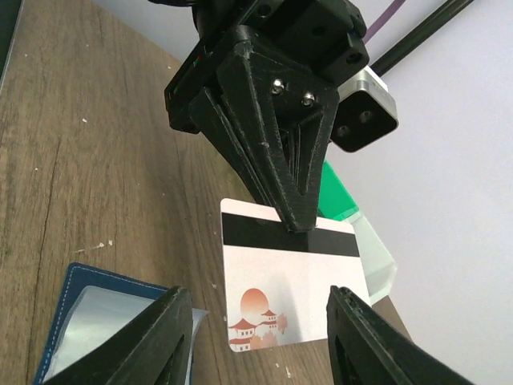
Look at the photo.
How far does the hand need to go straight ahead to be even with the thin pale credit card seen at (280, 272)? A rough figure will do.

1 inch

